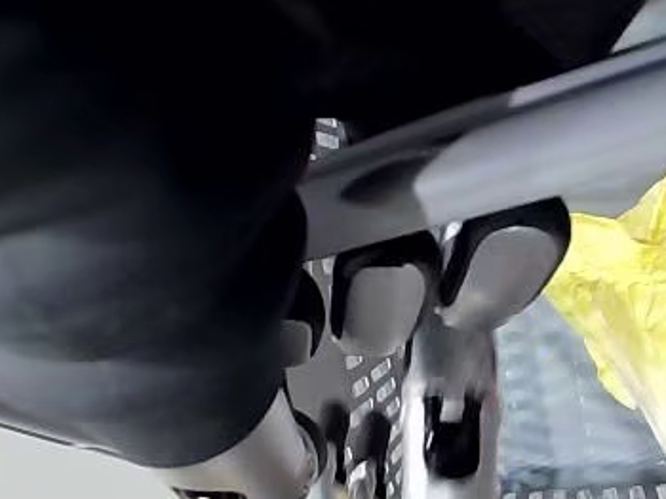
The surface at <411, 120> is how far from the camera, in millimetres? 85 millimetres
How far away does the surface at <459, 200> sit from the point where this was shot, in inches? 3.4 inches
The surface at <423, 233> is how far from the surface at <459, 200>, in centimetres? 1.2 centimetres
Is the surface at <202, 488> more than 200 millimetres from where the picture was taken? No
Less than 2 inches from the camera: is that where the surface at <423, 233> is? No
